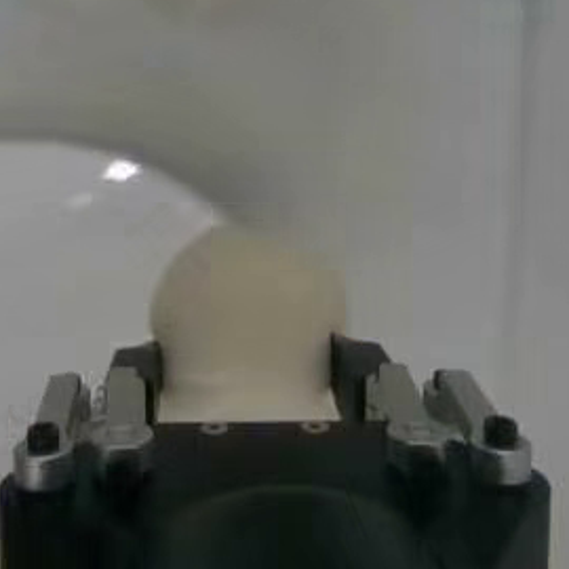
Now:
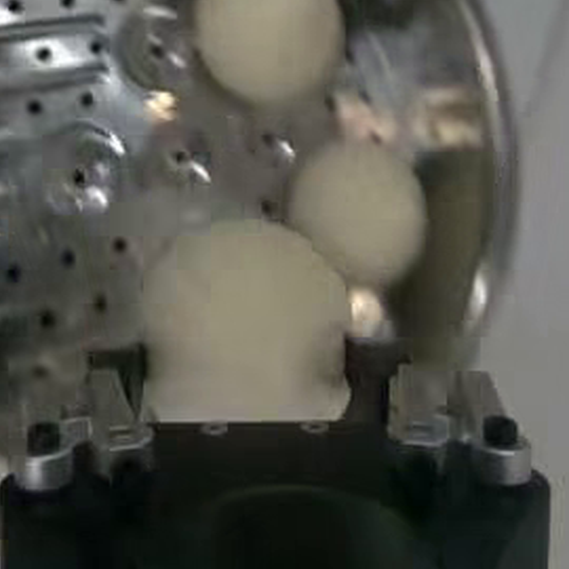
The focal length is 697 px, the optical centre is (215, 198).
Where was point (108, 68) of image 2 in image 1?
out of view
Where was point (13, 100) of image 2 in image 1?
out of view
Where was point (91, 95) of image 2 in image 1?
out of view
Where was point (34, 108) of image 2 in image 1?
out of view
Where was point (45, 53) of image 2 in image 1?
out of view
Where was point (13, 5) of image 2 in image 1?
out of view
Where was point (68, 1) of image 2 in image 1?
out of view
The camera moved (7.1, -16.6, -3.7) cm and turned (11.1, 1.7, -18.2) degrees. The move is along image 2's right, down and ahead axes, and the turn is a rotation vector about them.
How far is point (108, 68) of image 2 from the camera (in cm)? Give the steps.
Match in image 1: out of view, so can't triangulate
Depth by eye ≈ 32.8 cm
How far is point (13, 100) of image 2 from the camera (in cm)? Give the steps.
Match in image 1: out of view, so can't triangulate
Depth by eye ≈ 30.7 cm
